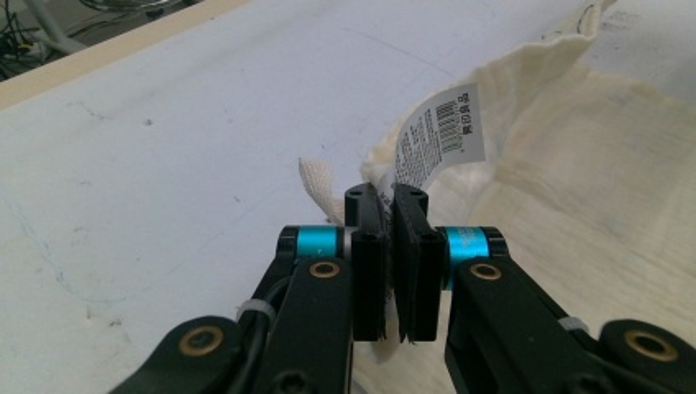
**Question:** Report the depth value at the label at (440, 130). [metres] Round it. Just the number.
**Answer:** 0.15

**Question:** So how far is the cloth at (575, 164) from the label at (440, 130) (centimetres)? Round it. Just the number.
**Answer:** 13

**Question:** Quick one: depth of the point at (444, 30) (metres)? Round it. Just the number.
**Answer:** 0.33

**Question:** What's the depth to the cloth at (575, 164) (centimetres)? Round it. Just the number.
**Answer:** 23

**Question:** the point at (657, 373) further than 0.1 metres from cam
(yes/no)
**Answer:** no

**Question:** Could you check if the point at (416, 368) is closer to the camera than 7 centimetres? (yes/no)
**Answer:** no

